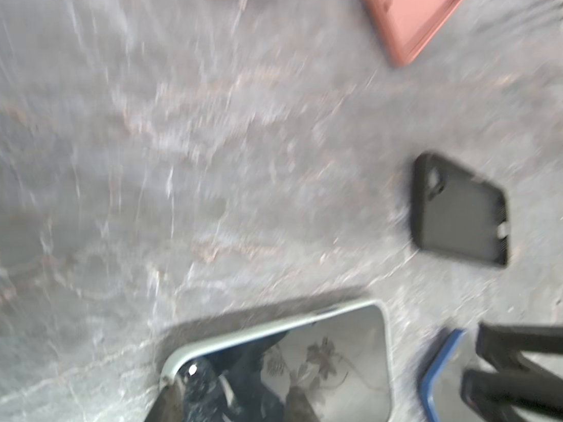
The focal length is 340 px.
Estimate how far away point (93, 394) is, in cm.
13.6
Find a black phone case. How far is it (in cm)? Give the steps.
Location: (459, 213)
Opposite edges: (451, 256), (470, 171)
Apparent size = √((470 - 451)² + (256 - 171)²) = 87 px
Real size ≈ 7.8 cm
Depth = focal length · real size / apparent size = 340 · 7.8 / 87 = 30.5 cm
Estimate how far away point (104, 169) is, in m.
0.15
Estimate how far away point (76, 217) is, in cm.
13.8
